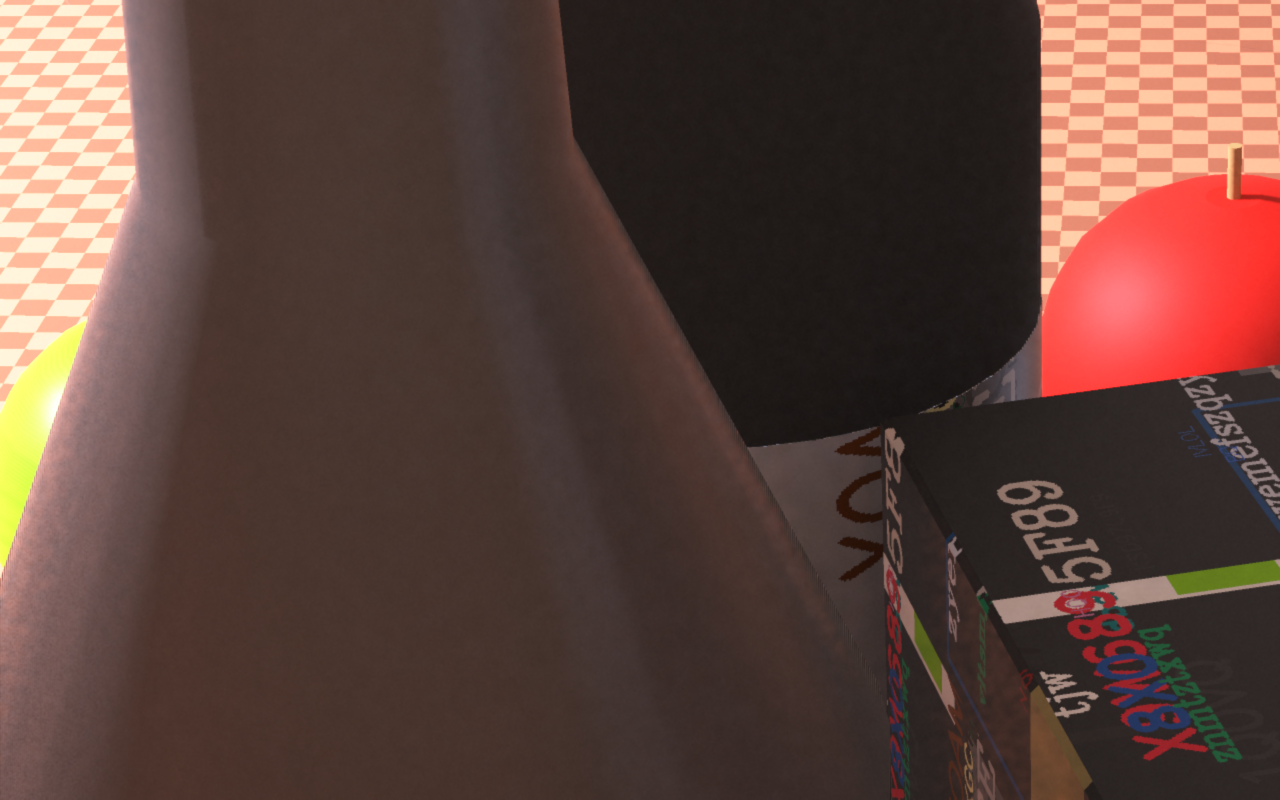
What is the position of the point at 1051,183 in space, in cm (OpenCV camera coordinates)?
(9.4, -4.9, 83.4)

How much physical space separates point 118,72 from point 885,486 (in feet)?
1.844

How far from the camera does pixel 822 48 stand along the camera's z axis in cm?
39.3

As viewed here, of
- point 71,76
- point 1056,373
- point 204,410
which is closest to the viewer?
point 204,410

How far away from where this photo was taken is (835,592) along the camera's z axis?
1.375 feet

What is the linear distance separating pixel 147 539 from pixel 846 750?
0.056m

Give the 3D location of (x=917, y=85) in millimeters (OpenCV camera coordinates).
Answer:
(30, -34, 398)

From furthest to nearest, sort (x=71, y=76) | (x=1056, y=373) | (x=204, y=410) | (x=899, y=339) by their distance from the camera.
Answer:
(x=71, y=76), (x=1056, y=373), (x=899, y=339), (x=204, y=410)

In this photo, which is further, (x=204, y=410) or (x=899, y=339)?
(x=899, y=339)

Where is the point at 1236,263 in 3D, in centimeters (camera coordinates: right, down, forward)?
(10.6, -2.4, 65.0)

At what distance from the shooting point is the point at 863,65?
395 millimetres

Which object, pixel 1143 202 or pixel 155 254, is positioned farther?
pixel 1143 202

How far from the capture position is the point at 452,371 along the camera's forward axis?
0.254m

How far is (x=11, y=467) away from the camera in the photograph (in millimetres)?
633

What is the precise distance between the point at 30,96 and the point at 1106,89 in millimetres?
267

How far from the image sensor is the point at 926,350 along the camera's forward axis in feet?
1.349

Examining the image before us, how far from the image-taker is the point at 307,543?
254mm

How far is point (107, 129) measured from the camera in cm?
89.2

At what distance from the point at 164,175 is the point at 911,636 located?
0.154 metres

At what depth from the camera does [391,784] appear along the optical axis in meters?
0.255

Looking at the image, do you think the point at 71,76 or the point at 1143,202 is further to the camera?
the point at 71,76

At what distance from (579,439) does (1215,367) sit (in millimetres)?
401
